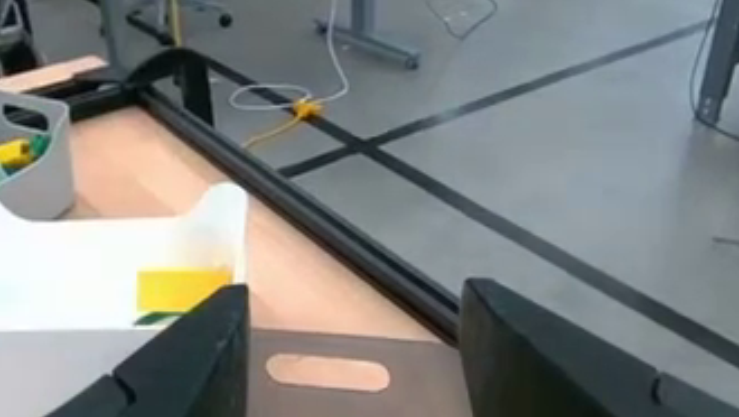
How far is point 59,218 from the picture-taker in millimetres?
561

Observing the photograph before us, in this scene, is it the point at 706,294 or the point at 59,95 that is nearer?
the point at 59,95

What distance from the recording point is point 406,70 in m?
3.145

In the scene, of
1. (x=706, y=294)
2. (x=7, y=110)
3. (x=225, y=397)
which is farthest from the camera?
(x=706, y=294)

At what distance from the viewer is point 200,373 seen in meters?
0.073

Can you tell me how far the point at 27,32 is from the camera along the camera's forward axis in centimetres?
220.3

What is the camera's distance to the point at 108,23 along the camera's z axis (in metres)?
2.663

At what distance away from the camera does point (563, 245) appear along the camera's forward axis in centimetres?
202.3

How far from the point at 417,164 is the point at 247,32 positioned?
1616mm

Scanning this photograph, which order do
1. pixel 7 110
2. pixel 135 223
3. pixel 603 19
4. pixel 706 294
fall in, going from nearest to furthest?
pixel 135 223, pixel 7 110, pixel 706 294, pixel 603 19

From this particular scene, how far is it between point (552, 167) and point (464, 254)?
597 millimetres

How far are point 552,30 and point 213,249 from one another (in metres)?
3.376

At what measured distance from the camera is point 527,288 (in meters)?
1.864

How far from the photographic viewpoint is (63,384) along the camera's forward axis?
1.155 ft

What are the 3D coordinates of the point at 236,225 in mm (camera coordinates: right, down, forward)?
(-78, 10, 414)

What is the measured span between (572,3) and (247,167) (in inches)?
143.32

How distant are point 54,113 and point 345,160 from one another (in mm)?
1880

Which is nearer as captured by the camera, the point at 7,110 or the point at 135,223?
the point at 135,223

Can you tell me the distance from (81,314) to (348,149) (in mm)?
2089

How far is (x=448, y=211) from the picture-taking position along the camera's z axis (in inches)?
85.17

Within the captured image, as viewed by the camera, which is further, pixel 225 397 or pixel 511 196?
pixel 511 196

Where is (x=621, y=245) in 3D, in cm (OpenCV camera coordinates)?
(66.2, 9.7, 202.7)

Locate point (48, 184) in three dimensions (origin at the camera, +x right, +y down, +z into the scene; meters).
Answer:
(-0.249, -0.018, 0.536)
